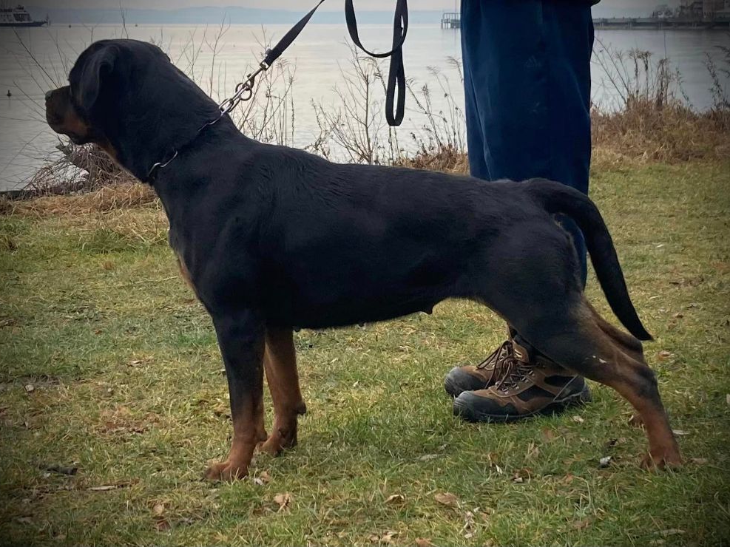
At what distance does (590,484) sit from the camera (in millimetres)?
3068

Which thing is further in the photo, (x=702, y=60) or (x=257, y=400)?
(x=702, y=60)

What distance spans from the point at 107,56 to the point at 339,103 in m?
9.22

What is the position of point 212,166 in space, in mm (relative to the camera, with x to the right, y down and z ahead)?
(-613, -430, 3303)

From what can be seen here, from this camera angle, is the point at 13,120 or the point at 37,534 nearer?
the point at 37,534

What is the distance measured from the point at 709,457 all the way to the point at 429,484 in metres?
1.10

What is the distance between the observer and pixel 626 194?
28.8ft

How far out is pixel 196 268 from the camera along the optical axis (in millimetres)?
3223

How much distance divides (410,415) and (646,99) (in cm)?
890

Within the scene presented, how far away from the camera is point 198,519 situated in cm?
302

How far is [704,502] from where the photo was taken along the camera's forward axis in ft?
9.16

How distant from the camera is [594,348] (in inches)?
122

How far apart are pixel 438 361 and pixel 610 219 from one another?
3881mm

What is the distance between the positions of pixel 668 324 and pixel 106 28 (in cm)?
800

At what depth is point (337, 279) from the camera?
10.7 feet

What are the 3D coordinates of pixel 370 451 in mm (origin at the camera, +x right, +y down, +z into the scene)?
(22, 765, 3529)

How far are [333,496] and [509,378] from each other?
1.19m

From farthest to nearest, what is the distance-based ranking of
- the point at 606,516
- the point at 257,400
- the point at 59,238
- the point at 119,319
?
the point at 59,238
the point at 119,319
the point at 257,400
the point at 606,516

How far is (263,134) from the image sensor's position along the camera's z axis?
9.35m

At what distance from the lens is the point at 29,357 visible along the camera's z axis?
4.84 m

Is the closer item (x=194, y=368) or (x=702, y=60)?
(x=194, y=368)

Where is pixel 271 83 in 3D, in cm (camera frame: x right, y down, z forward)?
(-99, -201, 871)

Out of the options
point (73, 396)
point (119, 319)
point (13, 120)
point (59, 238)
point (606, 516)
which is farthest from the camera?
point (13, 120)
